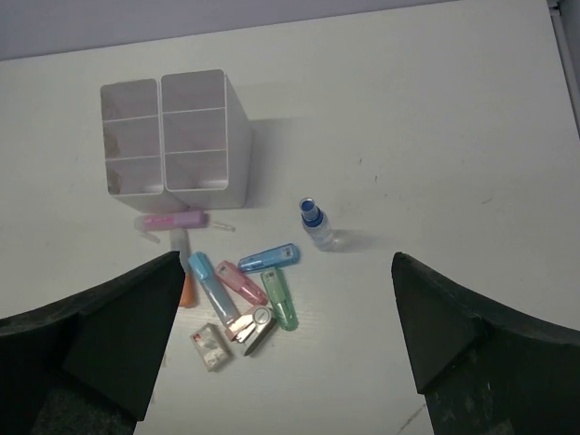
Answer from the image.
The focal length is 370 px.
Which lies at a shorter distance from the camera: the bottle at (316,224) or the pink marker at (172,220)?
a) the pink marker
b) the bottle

b) the bottle

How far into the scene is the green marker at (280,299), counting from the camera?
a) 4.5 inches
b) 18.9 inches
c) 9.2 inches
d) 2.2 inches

b) 18.9 inches

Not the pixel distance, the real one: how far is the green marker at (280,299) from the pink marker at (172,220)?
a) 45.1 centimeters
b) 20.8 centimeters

b) 20.8 centimeters

